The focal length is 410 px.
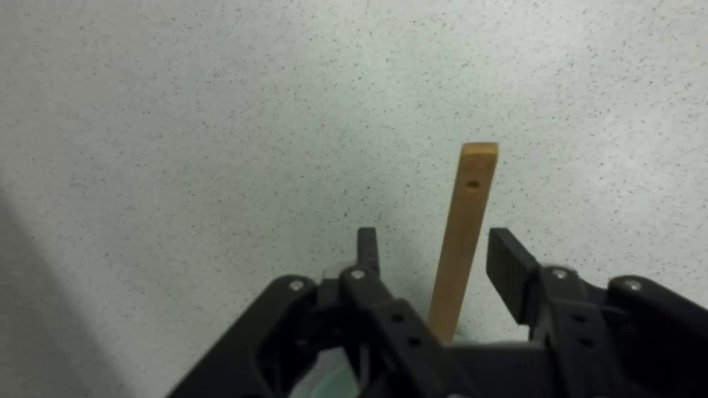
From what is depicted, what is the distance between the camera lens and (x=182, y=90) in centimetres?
32.4

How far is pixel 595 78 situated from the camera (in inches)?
10.71

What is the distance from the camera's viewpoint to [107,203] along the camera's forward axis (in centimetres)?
35.4

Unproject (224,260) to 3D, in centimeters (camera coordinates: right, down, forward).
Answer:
(-11.1, 5.1, 34.5)

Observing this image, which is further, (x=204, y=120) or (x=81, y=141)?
(x=81, y=141)

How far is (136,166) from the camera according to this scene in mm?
343

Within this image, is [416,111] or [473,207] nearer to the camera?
[473,207]

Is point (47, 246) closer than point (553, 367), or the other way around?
point (553, 367)

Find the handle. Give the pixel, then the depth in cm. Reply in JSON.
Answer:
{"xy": [463, 226], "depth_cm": 15.9}

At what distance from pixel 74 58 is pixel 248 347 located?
13.89 inches

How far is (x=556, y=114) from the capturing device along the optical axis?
0.918ft

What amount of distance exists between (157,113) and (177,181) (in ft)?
0.188

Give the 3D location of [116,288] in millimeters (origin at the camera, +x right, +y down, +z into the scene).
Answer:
(-217, 80, 368)

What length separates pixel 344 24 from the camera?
29.3cm

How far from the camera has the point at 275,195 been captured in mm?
326

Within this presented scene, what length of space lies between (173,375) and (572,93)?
1.330ft

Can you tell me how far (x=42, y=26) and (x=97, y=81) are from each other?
63 millimetres

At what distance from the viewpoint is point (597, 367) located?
0.078 metres
